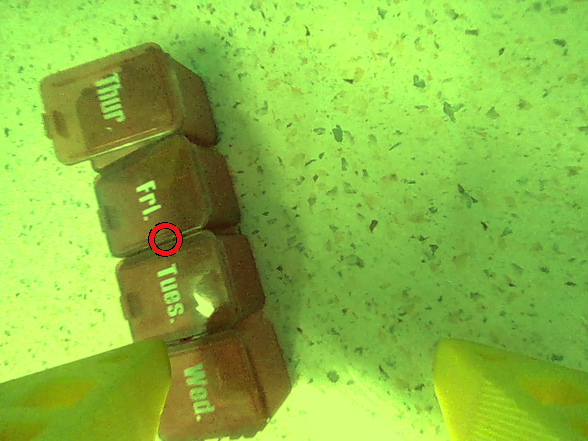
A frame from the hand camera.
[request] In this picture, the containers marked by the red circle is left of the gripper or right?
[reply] Left
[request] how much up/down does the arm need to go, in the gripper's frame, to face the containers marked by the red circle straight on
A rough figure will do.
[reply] Up 2 cm
